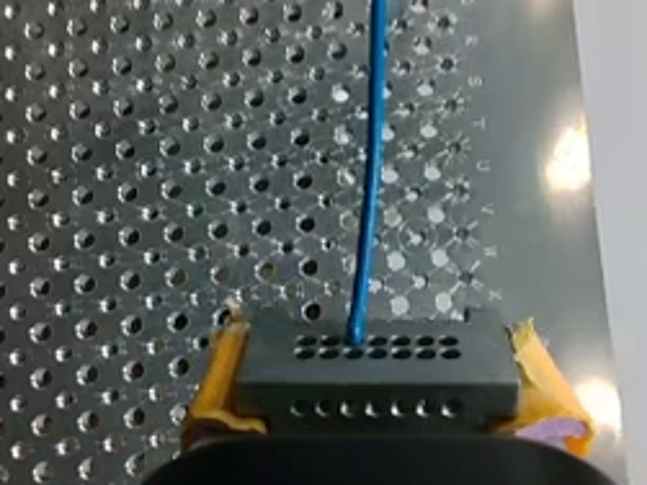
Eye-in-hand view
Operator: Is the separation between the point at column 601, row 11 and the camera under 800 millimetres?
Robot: yes
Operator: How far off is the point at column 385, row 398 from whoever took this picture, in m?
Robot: 0.106 metres
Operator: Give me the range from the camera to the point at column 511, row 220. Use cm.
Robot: 34.9 centimetres
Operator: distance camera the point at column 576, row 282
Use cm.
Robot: 34.3 centimetres
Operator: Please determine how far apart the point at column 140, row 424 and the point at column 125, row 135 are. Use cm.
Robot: 13.0 centimetres
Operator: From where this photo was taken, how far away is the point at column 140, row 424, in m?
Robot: 0.346 metres
